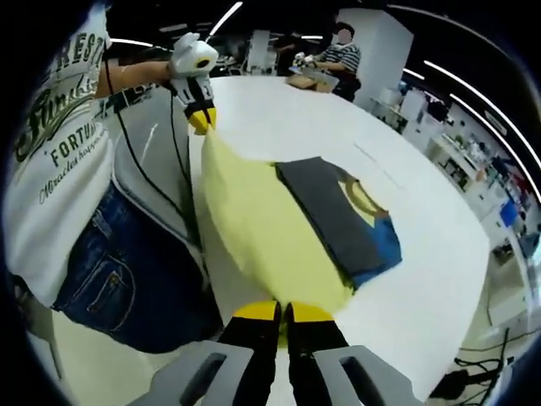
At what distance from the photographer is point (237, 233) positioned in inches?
6.15

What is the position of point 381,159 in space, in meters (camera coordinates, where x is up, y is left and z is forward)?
(0.215, -0.380, 0.569)

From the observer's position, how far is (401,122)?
81.64 inches

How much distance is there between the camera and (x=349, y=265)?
27.4 centimetres

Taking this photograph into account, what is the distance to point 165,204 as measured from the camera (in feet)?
0.76

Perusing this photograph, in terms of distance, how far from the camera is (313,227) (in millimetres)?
315

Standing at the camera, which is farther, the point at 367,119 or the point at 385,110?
the point at 385,110

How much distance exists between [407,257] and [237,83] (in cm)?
152.0

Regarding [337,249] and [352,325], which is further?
[337,249]

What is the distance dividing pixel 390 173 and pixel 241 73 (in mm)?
5135

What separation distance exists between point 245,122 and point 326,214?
463 mm

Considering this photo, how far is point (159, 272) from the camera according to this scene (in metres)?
0.22

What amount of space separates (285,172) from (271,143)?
0.15 meters

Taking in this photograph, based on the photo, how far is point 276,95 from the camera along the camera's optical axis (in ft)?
2.99

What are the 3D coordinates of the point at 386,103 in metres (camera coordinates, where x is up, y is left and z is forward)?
(1.690, -1.589, 1.923)

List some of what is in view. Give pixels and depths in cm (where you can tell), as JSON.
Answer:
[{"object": "white table", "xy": [423, 262], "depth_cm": 30.8}, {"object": "printed white shirt", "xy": [55, 161]}, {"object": "garment", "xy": [253, 225]}]

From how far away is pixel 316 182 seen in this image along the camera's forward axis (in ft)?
1.31
